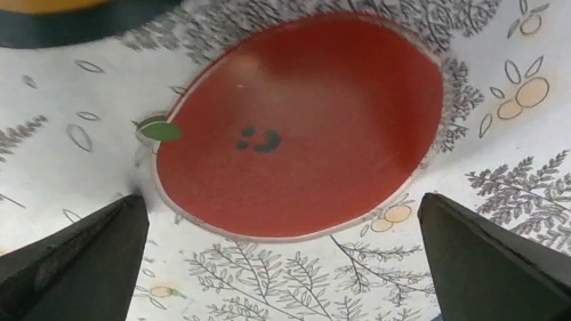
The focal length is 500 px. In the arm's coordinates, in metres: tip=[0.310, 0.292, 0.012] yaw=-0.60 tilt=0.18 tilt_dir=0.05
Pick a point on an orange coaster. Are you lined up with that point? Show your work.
Orange coaster: pixel (306, 117)
Where the gripper would land: (280, 187)
Offset right in the image ~ 0.007 m
Offset up in the image ~ 0.028 m
Image right, in the arm's axes = (cos(yaw), sin(yaw)) = (cos(-0.60), sin(-0.60)) = (0.825, -0.565)
Image up, in the arm's axes = (-sin(yaw), cos(yaw)) = (0.565, 0.825)
Move = offset right * image right + offset up * image up = 0.007 * (0.825, -0.565) + 0.028 * (0.565, 0.825) = (0.022, 0.019) m
Goal = tip + move = (0.310, 0.292) + (0.022, 0.019) = (0.332, 0.311) m
Distance to move = sqrt(0.022**2 + 0.019**2) = 0.029 m
Lined up (within 0.02 m)? 0.029 >= 0.02, so no
